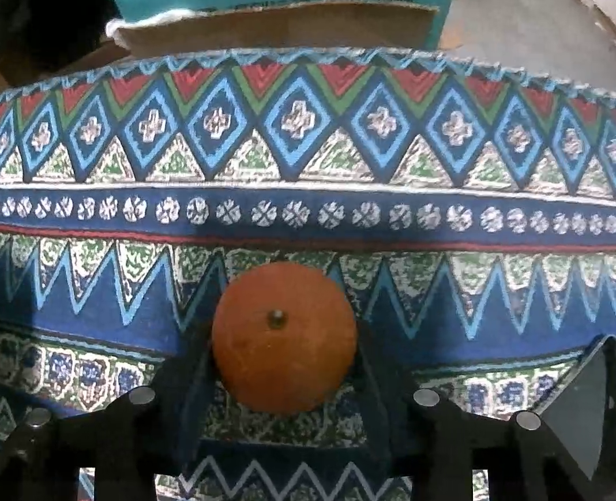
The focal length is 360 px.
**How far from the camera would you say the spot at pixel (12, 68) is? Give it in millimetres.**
497 mm.

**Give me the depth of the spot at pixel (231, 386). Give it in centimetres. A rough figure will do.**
10 cm.

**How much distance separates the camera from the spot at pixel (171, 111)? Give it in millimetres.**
150 mm.

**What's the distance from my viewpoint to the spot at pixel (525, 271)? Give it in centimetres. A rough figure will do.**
14 cm.

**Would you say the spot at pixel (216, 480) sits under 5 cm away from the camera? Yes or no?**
No.

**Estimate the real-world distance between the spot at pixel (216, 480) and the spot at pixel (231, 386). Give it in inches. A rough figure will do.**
2 in.

